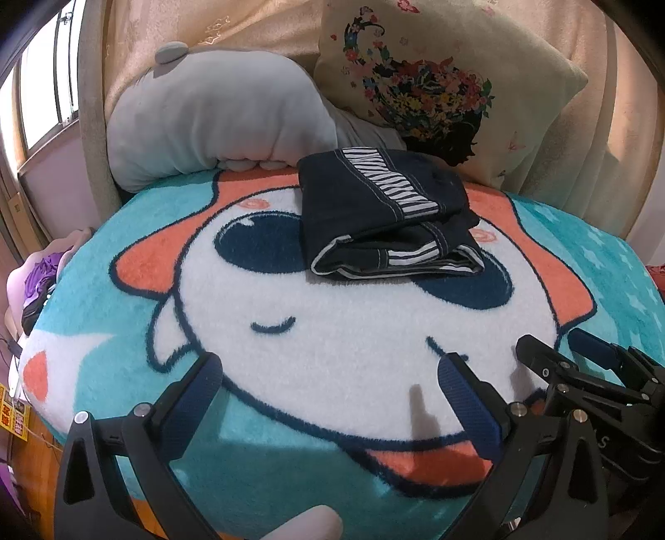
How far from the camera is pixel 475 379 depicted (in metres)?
0.083

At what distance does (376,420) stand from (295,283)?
106mm

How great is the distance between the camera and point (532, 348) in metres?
0.120

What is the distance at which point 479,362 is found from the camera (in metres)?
0.139

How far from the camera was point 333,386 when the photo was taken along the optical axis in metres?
0.130

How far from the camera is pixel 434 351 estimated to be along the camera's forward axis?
0.477 feet

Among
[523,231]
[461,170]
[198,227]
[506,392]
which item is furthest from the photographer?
[461,170]

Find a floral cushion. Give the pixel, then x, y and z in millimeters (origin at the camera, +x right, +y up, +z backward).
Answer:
[437, 87], at (120, 216, -208)

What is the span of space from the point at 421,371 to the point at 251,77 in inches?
12.74

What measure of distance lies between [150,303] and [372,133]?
0.313 metres

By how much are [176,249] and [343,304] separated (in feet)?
0.519

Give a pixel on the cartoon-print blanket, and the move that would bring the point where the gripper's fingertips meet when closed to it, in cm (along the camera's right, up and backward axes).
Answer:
[341, 332], offset (0.7, 0.2, -2.3)

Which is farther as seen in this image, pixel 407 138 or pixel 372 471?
pixel 407 138

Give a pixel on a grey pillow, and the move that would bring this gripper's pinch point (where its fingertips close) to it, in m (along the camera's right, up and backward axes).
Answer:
(216,120), offset (-0.133, 0.220, -0.103)

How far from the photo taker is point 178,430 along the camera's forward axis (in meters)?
0.065

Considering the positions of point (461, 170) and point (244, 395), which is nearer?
point (244, 395)

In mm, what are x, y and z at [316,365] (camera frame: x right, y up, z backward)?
(-8, -49, -138)

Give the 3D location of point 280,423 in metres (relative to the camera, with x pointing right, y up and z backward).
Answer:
(-0.026, -0.074, -0.114)

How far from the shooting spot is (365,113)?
278 mm

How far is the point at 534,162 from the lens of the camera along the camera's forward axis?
1.018 ft
